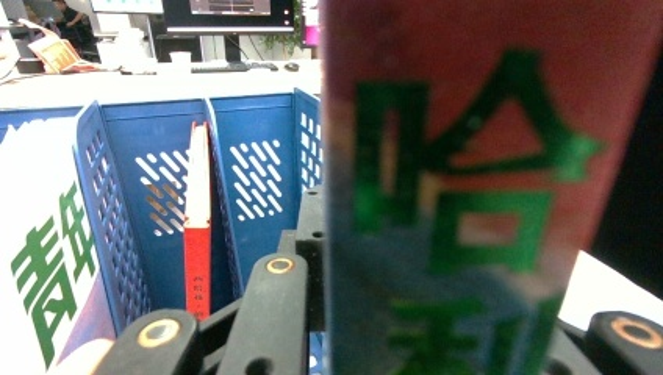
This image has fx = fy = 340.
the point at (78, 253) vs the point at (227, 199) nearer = The point at (78, 253).
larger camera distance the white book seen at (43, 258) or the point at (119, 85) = The point at (119, 85).
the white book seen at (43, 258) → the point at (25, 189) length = 0.03 m.
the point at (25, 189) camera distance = 0.15 m.
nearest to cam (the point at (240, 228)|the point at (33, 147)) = The point at (33, 147).
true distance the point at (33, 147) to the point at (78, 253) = 0.07 m.
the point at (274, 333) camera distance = 0.06 m.
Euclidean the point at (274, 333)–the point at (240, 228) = 0.32 m.
